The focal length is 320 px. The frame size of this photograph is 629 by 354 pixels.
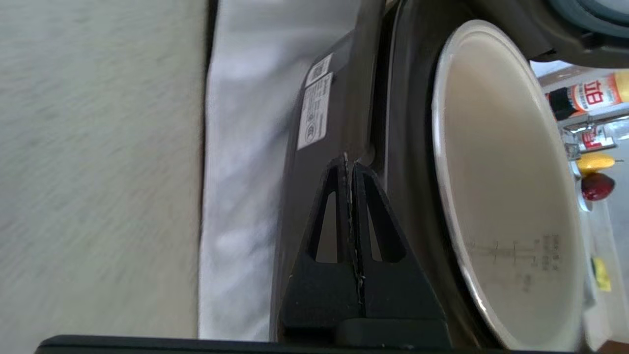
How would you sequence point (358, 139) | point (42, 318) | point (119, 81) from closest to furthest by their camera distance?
point (358, 139), point (42, 318), point (119, 81)

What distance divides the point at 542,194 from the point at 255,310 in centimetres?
28.9

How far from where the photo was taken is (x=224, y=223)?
270 millimetres

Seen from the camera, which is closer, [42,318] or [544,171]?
[42,318]

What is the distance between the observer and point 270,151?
0.308 m

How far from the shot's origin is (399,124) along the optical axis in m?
0.167

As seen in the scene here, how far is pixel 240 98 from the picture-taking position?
31.1cm

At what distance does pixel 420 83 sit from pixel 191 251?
210mm

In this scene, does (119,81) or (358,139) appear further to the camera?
(119,81)

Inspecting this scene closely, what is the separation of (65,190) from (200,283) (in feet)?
0.380

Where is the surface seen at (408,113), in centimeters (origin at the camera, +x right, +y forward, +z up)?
(4.9, 16.9, 3.5)

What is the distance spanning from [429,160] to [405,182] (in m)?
0.018

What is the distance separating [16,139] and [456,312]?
28.6cm

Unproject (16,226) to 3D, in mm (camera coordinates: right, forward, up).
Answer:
(-186, 197, -29)

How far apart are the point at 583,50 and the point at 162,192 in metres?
0.363

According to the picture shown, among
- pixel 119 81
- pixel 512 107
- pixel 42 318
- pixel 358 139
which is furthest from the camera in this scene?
pixel 512 107

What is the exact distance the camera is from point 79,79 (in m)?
0.238

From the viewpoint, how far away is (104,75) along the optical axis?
0.250 meters

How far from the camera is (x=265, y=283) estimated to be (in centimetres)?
27.8

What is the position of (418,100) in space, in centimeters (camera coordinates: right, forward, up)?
(5.5, 17.3, 4.3)

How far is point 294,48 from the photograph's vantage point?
1.153 ft

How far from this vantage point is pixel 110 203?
231mm

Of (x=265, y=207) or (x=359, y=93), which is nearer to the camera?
(x=359, y=93)
